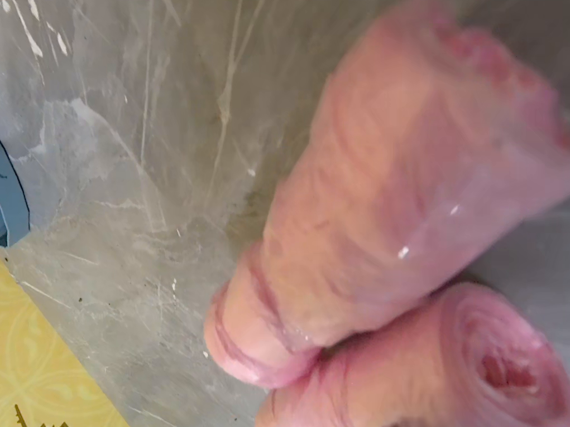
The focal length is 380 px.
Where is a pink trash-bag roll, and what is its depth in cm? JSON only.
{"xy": [455, 374], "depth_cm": 7.6}
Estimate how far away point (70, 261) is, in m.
0.295
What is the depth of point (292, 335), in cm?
10.1
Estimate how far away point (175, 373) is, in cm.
25.8
